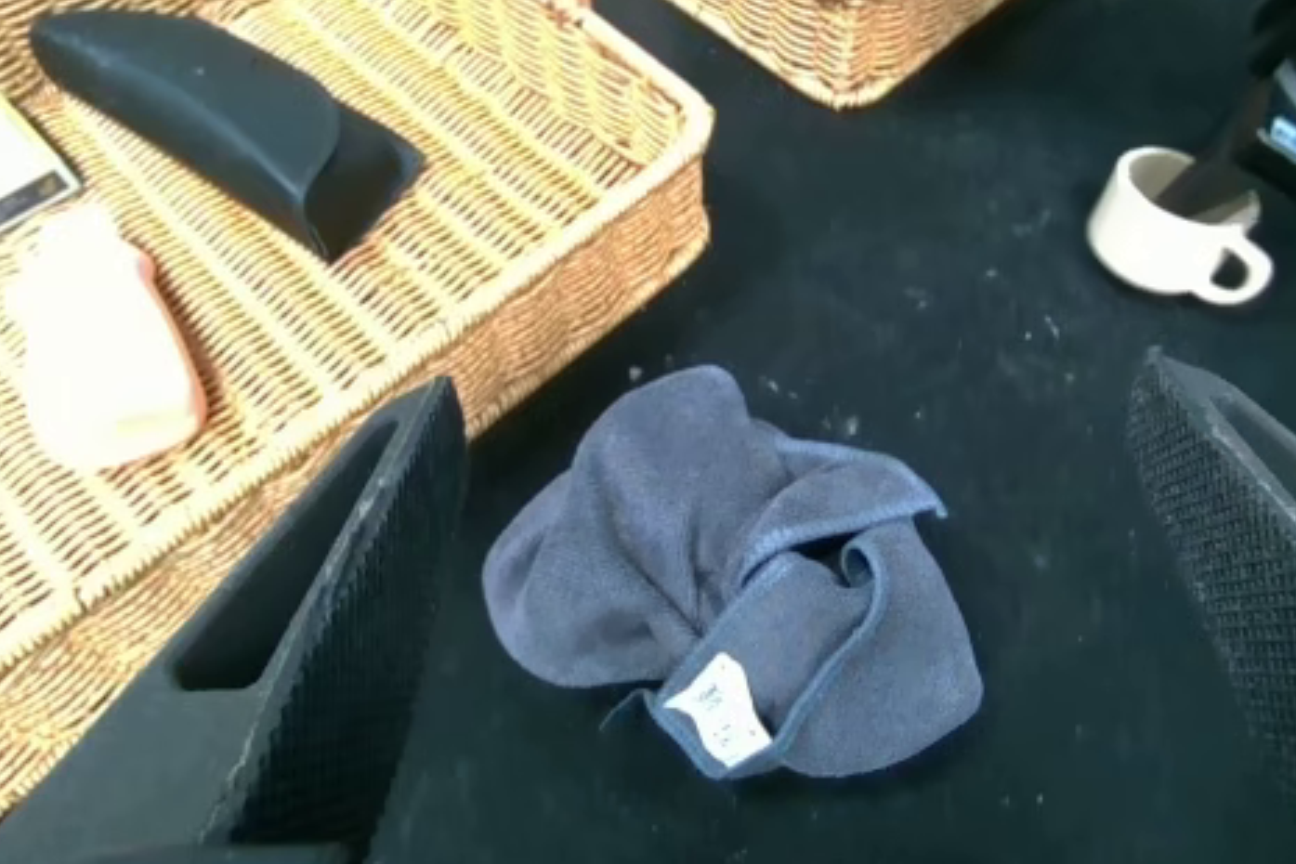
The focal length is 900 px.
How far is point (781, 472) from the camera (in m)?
0.295
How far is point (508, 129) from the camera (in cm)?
43.1
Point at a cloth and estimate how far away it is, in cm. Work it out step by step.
Location: (728, 586)
Edge pixels: (559, 477), (971, 716)
Apparent span = sqrt((971 - 559)**2 + (716 - 477)**2) = 476 px
Real span ~ 14.9 cm
Distance = focal length * real span / apparent span = 900 * 14.9 / 476 = 28.2 cm
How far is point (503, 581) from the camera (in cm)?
29.3
